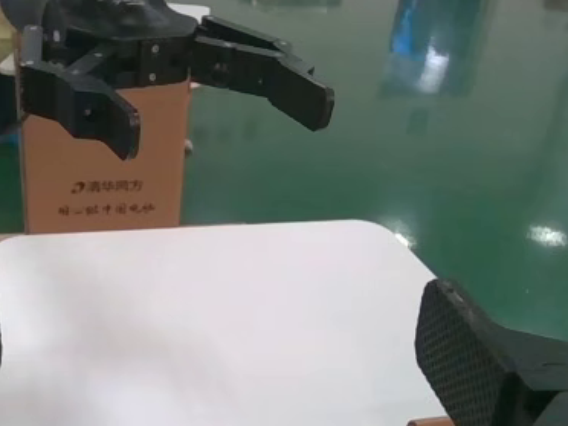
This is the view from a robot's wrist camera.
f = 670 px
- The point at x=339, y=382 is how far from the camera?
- 703 mm.
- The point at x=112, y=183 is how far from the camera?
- 1832 mm.
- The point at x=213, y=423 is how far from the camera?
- 635 mm.
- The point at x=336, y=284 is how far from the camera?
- 854 mm.
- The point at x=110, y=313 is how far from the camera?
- 767 mm.
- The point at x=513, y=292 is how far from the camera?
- 2474 mm.
